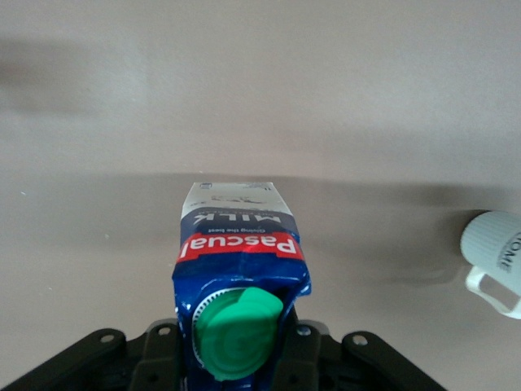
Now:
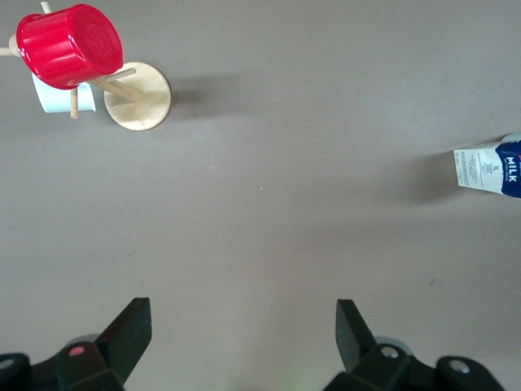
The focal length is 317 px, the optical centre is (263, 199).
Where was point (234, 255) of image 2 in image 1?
[63, 324]
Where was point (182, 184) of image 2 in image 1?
out of view
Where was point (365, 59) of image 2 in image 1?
[289, 53]
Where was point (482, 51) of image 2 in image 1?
[474, 71]
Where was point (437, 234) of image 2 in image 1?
[362, 324]
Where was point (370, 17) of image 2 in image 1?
out of view
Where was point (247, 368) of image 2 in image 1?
out of view
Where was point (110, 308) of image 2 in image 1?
out of view
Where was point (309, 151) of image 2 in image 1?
[186, 189]
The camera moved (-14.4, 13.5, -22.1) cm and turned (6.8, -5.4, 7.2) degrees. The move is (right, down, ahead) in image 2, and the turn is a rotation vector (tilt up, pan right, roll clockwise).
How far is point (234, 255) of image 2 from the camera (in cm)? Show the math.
Same point in image 1: (63, 324)
Lens distortion: small
Without the rotation = (63, 324) rotated by (-6.8, 5.4, -7.2) degrees = (112, 385)
Disparity in y = 385 - 255 = 130 px
Pixels from centre = 385 - 199 = 186 px
Depth = (focal length * move down - pixels from centre * move ahead) / disparity = (317 * 13.5 - 186 * (-22.1)) / 130 = (4279.5 - (-4110.6)) / 130 = 8390.1 / 130 = 64.5 cm
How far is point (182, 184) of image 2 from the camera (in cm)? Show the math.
Same point in image 1: out of view, so can't triangulate
Estimated depth ~ 62.0 cm
